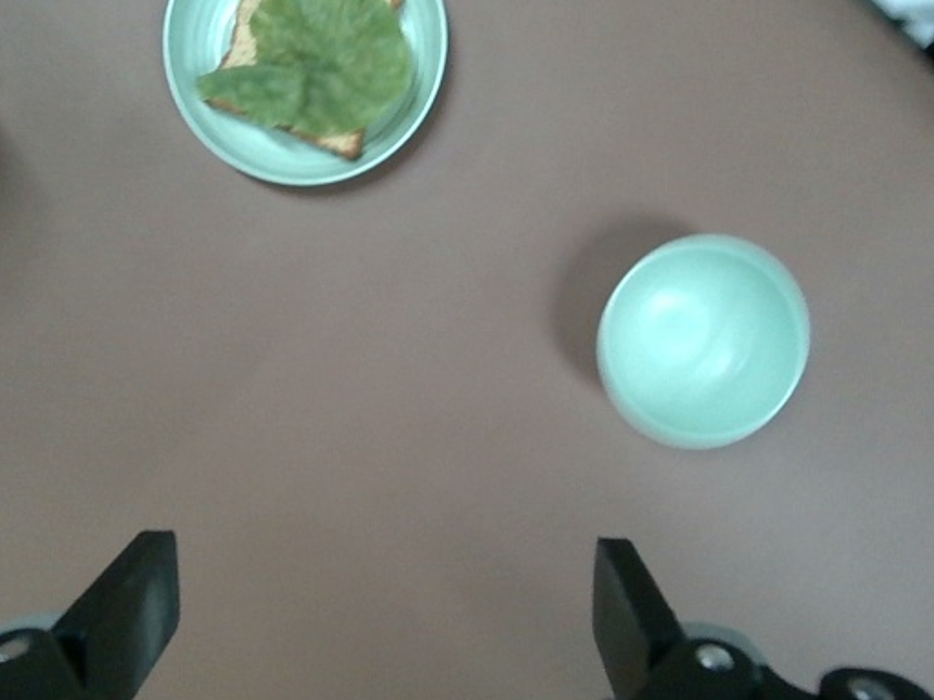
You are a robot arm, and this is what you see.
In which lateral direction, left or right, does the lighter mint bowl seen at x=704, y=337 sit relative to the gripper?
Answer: right
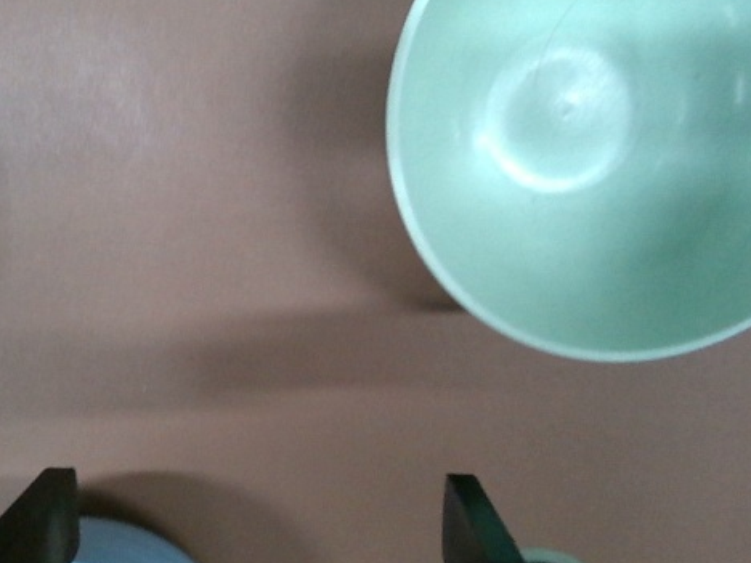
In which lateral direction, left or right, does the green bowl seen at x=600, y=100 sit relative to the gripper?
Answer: right
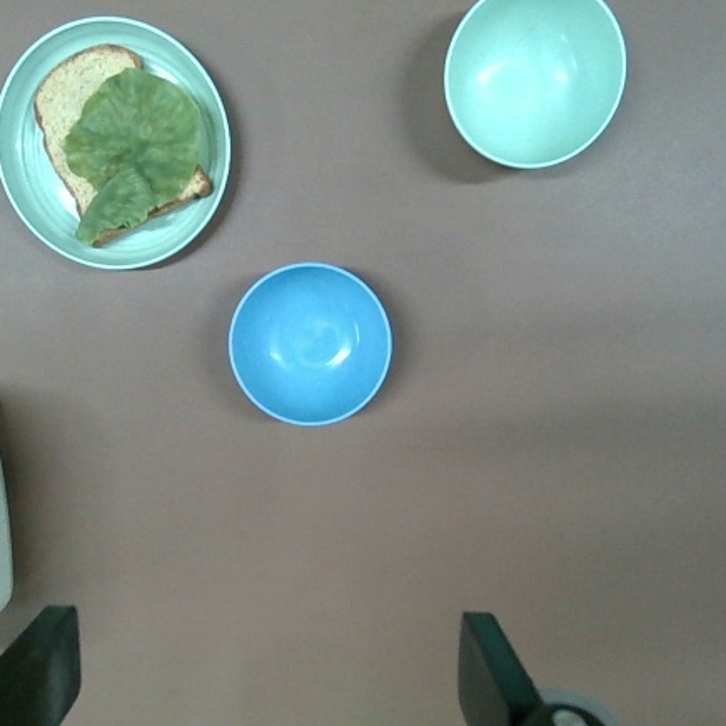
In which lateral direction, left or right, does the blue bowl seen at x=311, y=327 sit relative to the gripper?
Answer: right
